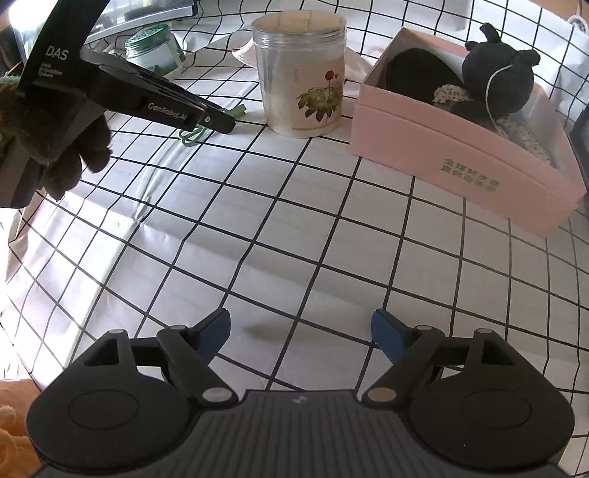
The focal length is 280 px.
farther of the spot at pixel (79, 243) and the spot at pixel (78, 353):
the spot at pixel (79, 243)
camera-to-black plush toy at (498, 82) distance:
15.0 centimetres
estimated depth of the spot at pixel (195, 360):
6.7 centimetres
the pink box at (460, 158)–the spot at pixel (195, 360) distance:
19.2 centimetres
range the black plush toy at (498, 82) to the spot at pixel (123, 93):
26.3 centimetres
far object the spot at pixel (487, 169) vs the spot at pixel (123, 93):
the spot at pixel (487, 169)
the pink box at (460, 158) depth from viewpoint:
16.1 centimetres
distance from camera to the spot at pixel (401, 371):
6.1 centimetres
